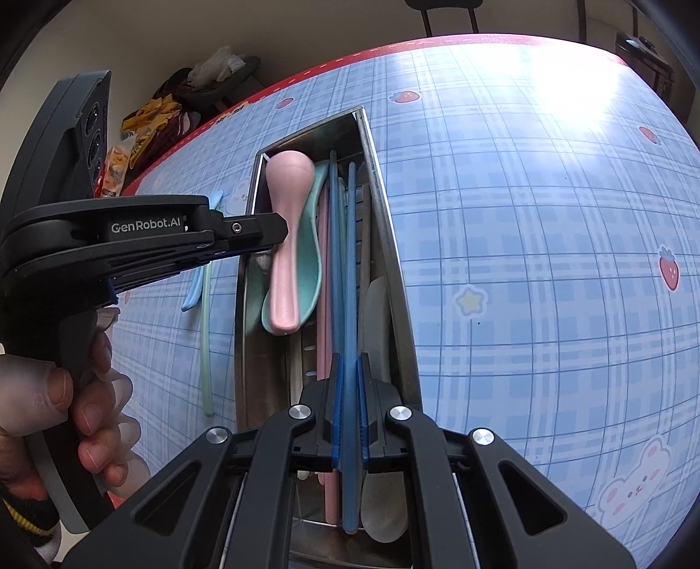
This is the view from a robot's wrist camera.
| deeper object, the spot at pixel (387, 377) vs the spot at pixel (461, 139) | the spot at pixel (461, 139) |
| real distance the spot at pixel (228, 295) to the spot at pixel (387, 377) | 6.1 in |
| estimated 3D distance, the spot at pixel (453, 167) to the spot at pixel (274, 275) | 5.6 in |
